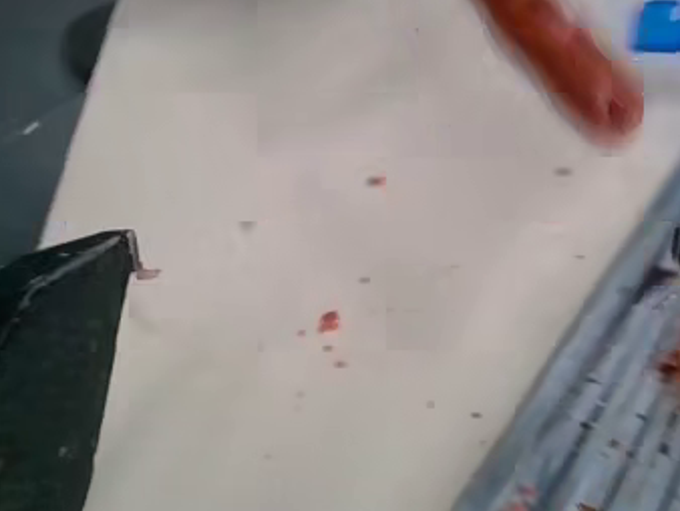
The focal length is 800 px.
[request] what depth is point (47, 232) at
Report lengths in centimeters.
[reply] Point (47, 232) sits about 25.8 cm away.
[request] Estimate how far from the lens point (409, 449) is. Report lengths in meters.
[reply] Its depth is about 0.223 m.
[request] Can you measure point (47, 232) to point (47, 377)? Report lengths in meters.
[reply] Looks like 0.193 m.
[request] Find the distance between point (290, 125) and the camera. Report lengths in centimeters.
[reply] Depth: 30.7 cm.
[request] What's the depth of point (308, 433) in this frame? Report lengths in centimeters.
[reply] Roughly 22.4 cm from the viewpoint.
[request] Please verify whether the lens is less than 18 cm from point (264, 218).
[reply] no
